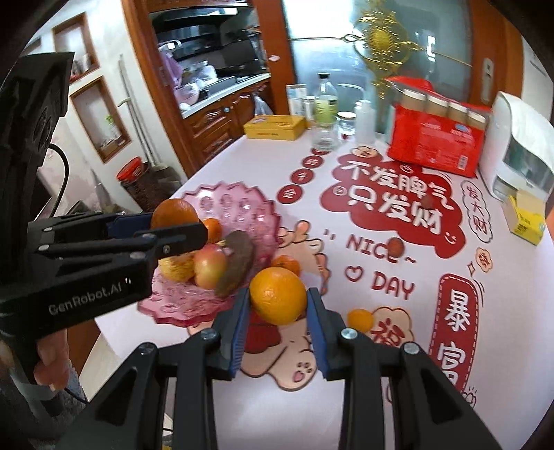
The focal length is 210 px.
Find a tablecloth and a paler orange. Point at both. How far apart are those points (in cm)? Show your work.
Tablecloth: at (324, 408), depth ≈ 19.9 cm
Paler orange: at (277, 294), depth ≈ 11.0 cm
Difference across the image ≈ 19.4 cm
Depth difference = 19.9 - 11.0 = 8.9 cm
Distance = √(difference across the image² + depth difference²) = √(19.4² + 8.9²) = 21.3 cm
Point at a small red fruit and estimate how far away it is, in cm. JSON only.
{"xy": [395, 246], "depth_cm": 30.2}
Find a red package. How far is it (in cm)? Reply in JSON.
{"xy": [436, 142], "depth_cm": 38.1}
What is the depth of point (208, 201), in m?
0.40
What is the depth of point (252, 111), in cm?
171.6
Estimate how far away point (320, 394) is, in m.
0.21
